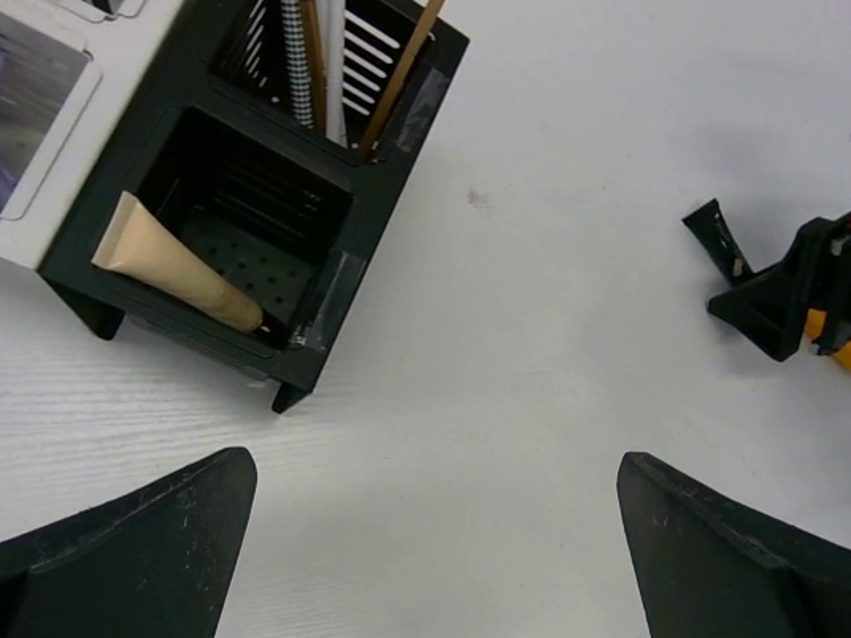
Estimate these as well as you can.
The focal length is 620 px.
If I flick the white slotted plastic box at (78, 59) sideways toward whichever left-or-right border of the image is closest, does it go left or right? left
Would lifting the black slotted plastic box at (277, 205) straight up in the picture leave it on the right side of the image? no
